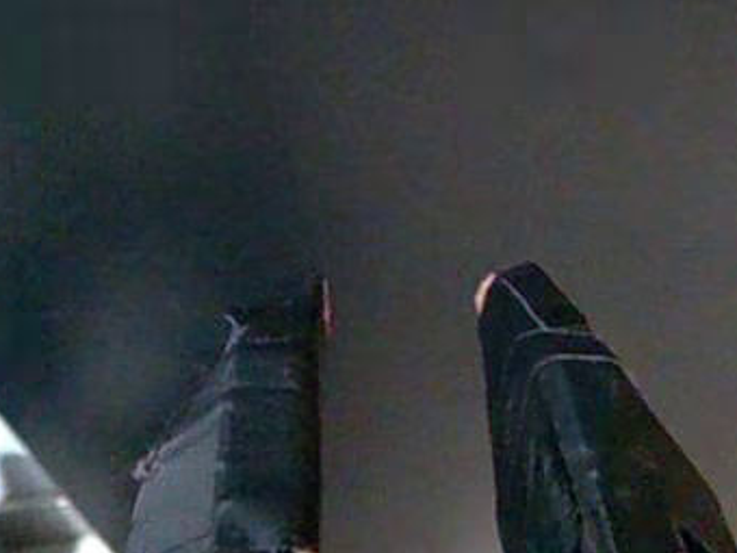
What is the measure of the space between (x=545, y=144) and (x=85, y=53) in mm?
171

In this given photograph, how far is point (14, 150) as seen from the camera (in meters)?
0.322

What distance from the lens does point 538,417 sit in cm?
7.9

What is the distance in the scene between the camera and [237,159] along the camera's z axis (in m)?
0.329

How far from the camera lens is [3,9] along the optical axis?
272mm

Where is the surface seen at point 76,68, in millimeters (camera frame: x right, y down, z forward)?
(-100, -72, 293)

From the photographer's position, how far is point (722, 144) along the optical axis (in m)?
0.342

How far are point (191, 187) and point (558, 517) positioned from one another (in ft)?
0.938

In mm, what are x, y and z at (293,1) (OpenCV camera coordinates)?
(-24, -89, 276)

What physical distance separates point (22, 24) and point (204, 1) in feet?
0.202

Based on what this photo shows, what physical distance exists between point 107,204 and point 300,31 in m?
0.115

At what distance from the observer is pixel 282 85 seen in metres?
0.303

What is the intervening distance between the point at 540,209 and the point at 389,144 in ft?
0.241

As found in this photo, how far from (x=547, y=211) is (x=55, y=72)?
0.198 meters

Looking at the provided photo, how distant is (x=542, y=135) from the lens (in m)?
0.330

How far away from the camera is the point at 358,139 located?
0.325m

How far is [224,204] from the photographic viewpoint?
13.75 inches

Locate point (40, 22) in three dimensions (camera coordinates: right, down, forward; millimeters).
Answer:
(-108, -83, 277)
